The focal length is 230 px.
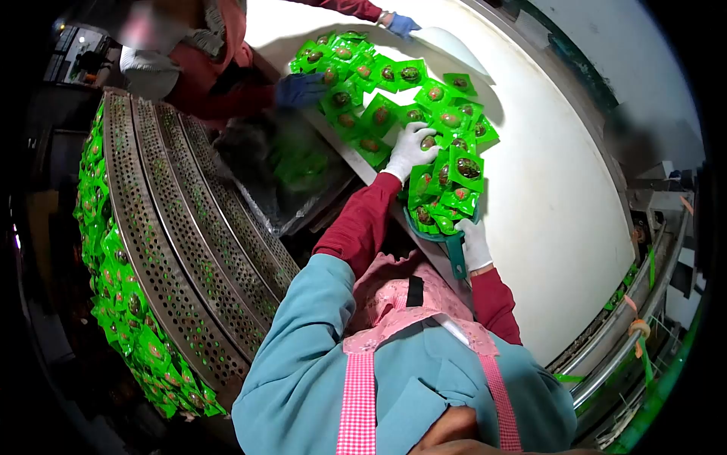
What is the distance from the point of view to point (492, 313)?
34.7cm

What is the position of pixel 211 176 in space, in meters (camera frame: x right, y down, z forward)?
(-0.562, -0.167, 0.752)

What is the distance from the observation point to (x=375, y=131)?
55.6cm

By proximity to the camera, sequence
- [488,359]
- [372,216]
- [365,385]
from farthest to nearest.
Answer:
[372,216] → [488,359] → [365,385]

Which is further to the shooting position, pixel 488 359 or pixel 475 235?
pixel 475 235

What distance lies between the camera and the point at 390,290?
18.34 inches

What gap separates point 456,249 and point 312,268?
281mm

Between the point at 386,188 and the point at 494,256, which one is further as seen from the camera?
the point at 494,256

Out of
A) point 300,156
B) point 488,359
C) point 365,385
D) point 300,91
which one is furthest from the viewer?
point 300,156

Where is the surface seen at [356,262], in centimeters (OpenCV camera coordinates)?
(-0.2, 7.0, 38.3)

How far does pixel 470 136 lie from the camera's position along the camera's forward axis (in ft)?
1.522

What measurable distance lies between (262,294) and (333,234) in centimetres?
41.4

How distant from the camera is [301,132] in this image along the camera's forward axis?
2.494ft

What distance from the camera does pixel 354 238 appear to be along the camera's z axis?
37.8 cm

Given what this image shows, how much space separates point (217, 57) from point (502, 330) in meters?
0.867

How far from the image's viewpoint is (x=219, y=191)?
75.0 centimetres

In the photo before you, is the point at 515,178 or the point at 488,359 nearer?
the point at 488,359

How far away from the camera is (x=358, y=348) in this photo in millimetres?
244

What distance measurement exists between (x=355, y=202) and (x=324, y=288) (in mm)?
177

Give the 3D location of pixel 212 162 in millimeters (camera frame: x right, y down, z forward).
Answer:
(-594, -236, 793)

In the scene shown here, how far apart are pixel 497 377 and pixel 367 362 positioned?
0.148m

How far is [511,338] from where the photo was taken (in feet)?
1.066

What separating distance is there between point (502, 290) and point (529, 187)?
28.4 cm
